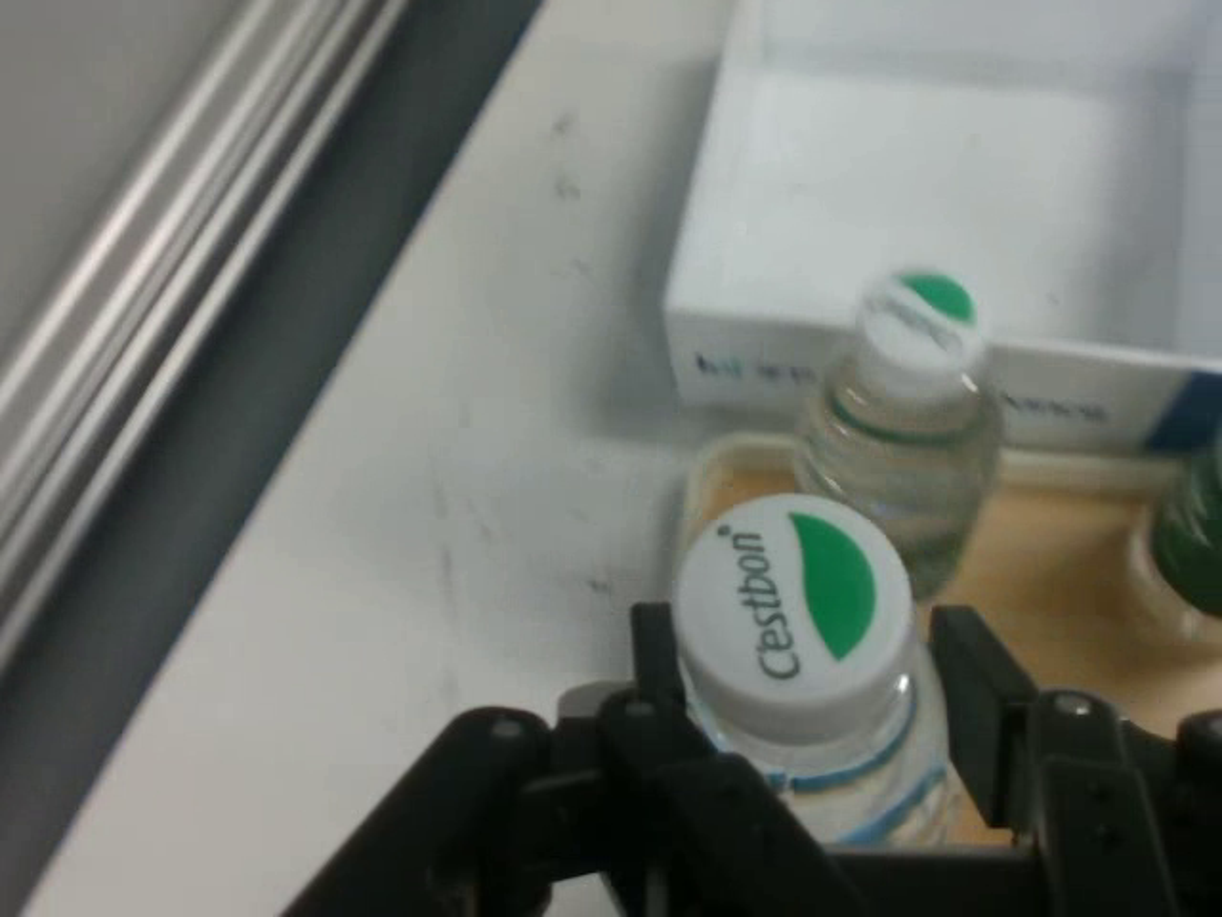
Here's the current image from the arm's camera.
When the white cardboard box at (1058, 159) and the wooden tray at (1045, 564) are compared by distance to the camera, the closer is the wooden tray.
